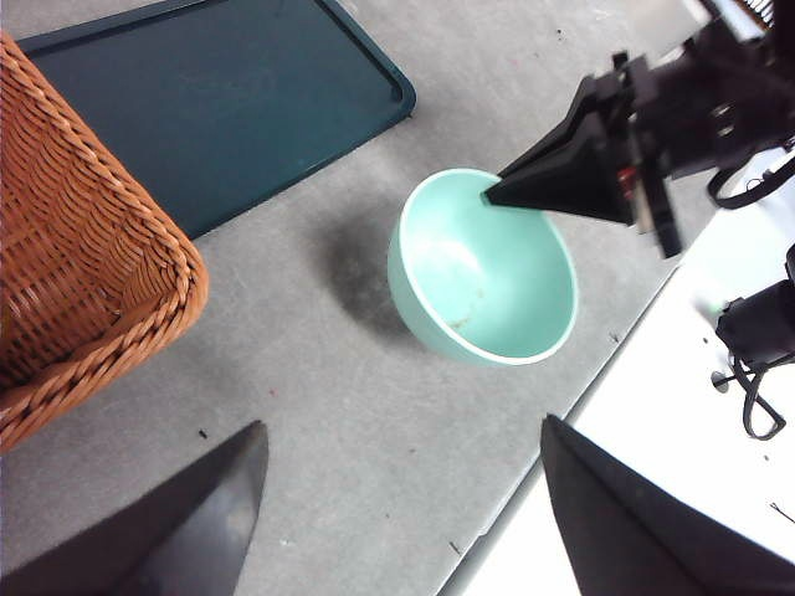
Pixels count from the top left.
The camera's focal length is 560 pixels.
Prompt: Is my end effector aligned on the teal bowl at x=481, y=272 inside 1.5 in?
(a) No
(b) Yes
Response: a

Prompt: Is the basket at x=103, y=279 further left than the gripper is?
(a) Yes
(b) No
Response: a

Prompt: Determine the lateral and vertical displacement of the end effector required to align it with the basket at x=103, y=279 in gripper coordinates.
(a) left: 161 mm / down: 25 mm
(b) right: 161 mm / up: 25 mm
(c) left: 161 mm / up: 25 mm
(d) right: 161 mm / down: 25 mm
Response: a

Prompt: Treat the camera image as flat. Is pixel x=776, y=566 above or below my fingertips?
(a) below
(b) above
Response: a

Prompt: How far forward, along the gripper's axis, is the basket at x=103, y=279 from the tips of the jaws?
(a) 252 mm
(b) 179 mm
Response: b

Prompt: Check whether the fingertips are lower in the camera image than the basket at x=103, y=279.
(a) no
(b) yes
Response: b

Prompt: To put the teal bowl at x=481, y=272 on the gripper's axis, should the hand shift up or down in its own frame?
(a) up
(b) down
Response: b

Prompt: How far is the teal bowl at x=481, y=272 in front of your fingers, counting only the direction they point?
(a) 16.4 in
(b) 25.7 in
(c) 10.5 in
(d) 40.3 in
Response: c

